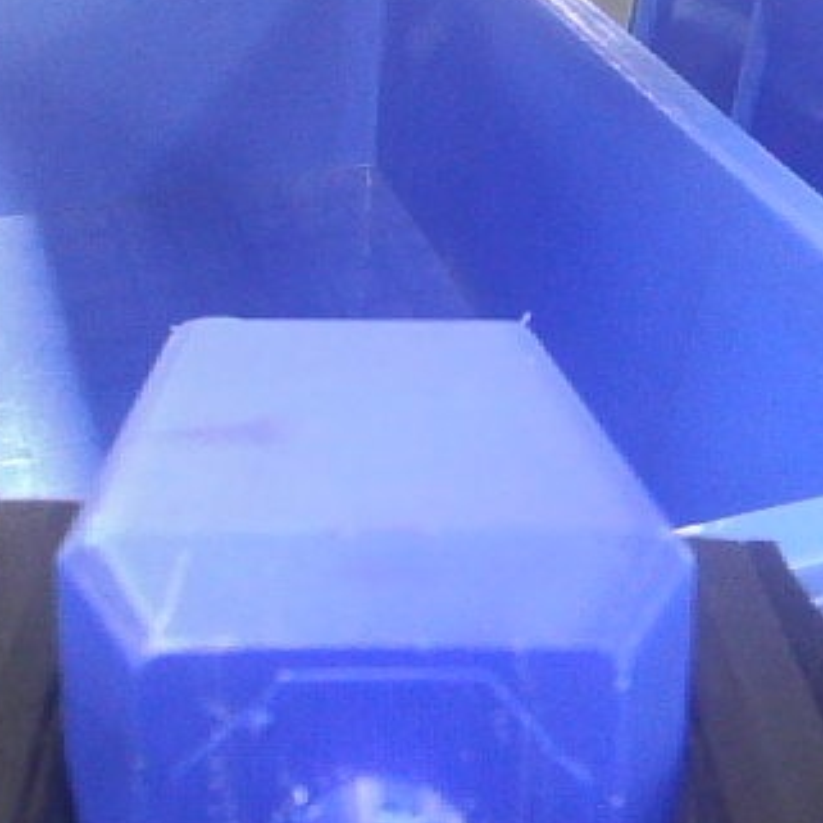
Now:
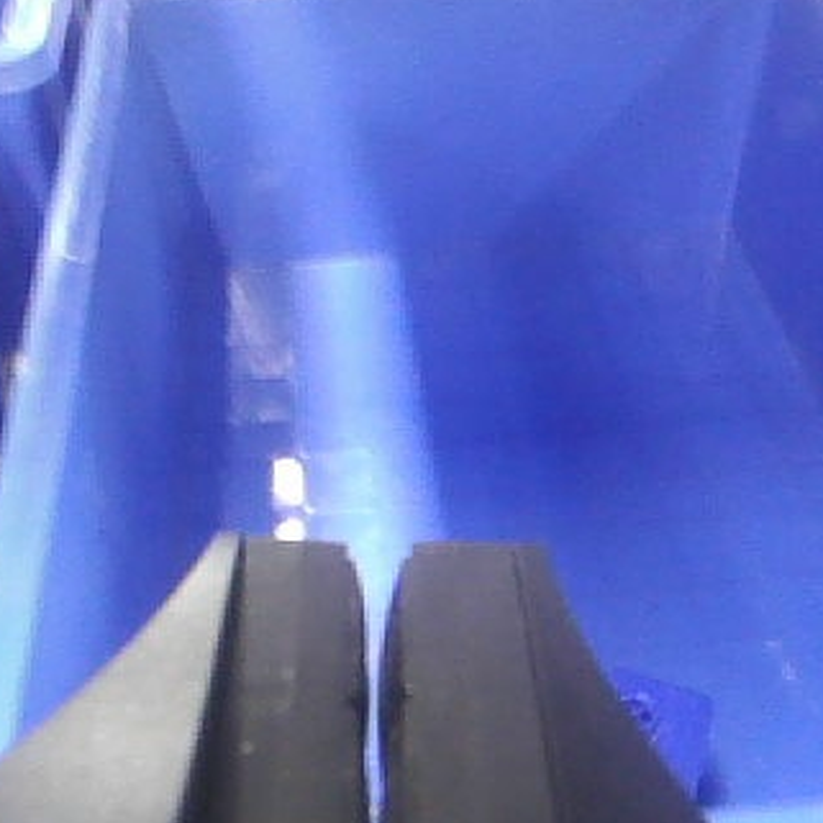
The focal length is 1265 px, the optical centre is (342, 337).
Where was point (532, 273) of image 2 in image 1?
[180, 219]
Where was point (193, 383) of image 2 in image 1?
out of view
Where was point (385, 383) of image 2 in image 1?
[29, 335]
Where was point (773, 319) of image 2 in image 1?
[422, 243]
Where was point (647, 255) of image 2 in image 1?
[296, 195]
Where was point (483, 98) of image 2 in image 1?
[110, 31]
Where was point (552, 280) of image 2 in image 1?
[202, 225]
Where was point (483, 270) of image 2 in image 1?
[129, 220]
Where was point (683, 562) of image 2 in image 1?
hidden
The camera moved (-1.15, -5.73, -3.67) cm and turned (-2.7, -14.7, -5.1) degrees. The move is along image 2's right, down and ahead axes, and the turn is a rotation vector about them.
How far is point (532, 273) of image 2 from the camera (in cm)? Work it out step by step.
Same point in image 1: (180, 219)
Lens distortion: small
With the camera's turn undone = (180, 219) rotated by (2.7, 14.7, 5.1) degrees = (520, 159)
Shift in y = 159 − 273 = -114 px
Pixels from centre = 159 − 337 = -178 px
Depth = (focal length × move down − pixels from centre × move ahead) ÷ shift = (1265 × (-5.73) − (-178) × (-3.67)) ÷ (-114) = (-7248.45 − 653.26) ÷ (-114) = -7901.71 ÷ (-114) = 69.3 cm
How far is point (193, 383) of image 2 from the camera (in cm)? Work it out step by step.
Same point in image 1: out of view, so can't triangulate
Depth by eye ≈ 61.3 cm
